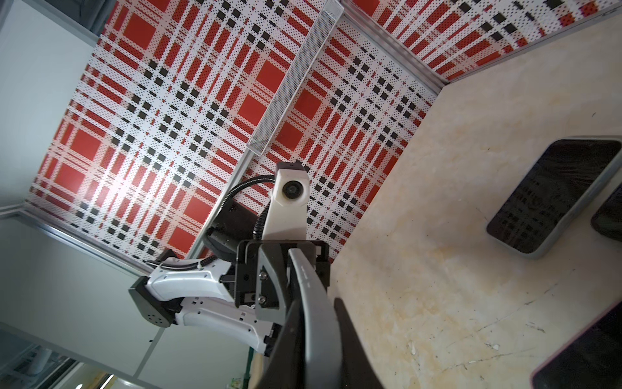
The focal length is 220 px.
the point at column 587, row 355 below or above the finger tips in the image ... below
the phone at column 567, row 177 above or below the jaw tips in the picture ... above
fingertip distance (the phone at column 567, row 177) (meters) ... 0.346
